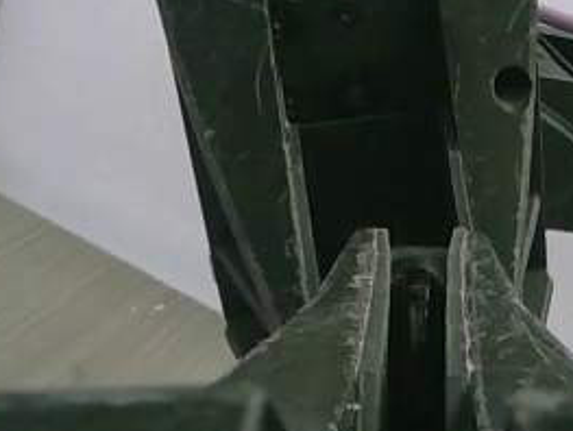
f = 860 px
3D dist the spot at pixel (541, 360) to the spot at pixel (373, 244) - 51 mm
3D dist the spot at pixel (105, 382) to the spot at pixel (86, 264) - 147 mm
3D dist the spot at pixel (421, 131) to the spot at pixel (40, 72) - 780 mm
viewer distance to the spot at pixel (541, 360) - 88 mm
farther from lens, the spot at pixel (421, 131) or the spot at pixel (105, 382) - The spot at pixel (105, 382)
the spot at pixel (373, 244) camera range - 136 mm
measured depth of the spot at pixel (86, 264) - 801 mm
